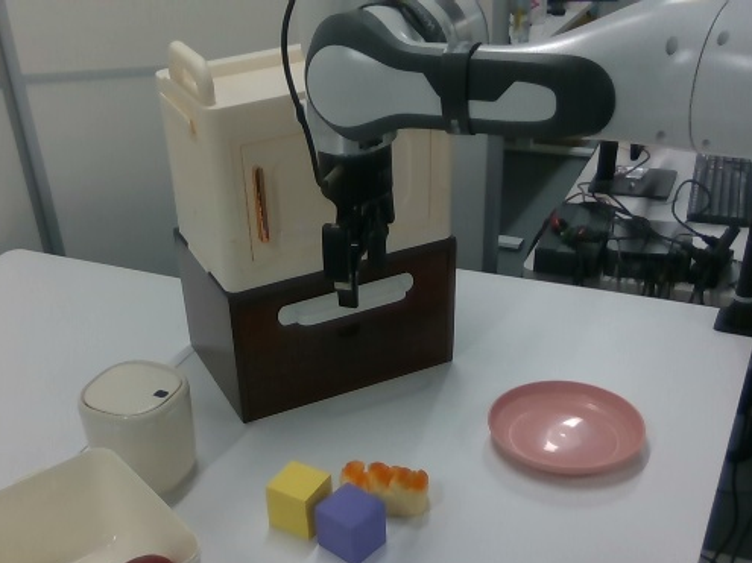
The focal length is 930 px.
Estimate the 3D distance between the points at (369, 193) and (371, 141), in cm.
6.1
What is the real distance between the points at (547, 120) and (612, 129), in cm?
4.7
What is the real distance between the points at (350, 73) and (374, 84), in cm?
2.2
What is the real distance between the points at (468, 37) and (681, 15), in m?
0.199
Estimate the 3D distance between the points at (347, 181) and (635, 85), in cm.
33.1
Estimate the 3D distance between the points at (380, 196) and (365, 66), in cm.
22.2
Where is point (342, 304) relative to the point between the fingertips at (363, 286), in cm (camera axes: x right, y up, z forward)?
-2.7, -2.3, -4.3
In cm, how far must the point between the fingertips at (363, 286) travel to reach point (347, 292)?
6.1
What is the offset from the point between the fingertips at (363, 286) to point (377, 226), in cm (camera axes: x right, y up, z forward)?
1.4, 6.4, -1.5
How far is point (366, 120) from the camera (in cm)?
75.8
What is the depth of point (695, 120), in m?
0.641
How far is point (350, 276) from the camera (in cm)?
96.4
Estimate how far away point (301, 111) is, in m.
0.964
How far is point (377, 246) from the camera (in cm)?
104.8
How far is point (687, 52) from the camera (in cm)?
62.9
